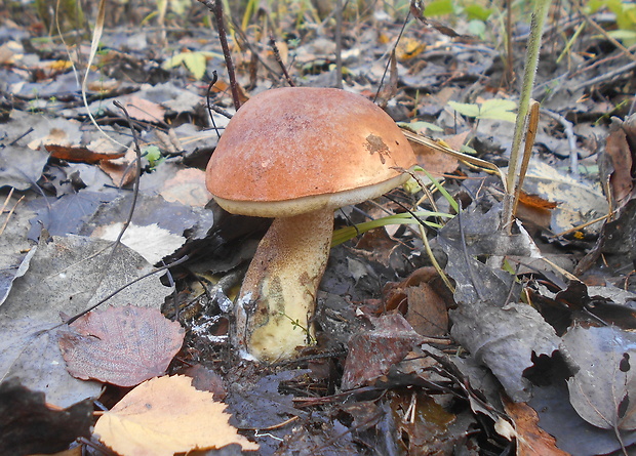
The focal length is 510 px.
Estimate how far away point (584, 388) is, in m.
0.148
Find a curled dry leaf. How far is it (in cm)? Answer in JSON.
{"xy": [121, 345], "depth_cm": 17.1}
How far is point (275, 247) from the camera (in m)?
0.211
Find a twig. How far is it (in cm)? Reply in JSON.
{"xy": [123, 288], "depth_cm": 18.7}
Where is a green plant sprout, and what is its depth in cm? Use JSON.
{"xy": [399, 217], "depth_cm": 22.0}
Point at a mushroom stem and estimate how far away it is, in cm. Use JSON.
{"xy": [284, 286], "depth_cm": 20.4}
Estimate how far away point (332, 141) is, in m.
0.174
